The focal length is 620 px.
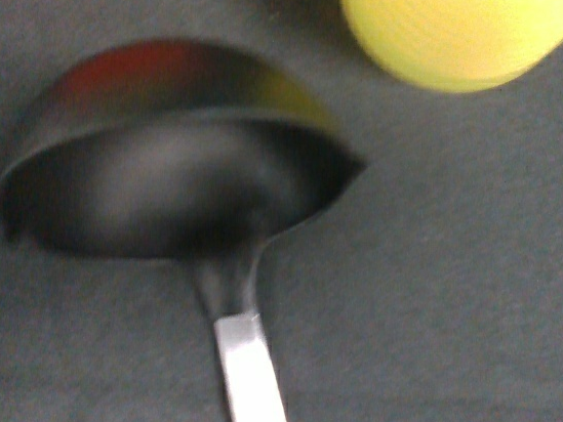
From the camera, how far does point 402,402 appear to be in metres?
0.209

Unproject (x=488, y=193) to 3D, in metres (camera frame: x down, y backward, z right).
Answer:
(-0.006, -0.206, 0.068)

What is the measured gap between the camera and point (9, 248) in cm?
21.1

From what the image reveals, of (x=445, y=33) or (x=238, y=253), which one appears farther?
(x=238, y=253)

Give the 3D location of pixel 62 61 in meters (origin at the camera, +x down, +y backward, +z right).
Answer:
(-0.050, -0.208, -0.073)

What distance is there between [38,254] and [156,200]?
53mm

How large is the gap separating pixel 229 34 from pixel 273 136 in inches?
2.08

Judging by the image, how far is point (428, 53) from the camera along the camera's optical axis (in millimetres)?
182

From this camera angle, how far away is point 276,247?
0.208 metres

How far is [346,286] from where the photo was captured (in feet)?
0.683

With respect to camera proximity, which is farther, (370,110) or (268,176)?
(370,110)

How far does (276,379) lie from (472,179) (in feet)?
0.304

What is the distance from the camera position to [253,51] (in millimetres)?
206

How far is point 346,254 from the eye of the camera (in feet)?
0.682

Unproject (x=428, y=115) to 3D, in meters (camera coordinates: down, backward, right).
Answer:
(-0.032, -0.206, 0.049)

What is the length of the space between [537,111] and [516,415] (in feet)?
0.330

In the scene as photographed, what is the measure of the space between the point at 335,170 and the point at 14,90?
0.114 m

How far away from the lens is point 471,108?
0.674ft

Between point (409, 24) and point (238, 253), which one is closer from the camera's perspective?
point (409, 24)

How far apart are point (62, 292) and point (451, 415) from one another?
0.136 metres

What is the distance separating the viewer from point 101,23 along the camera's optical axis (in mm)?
208
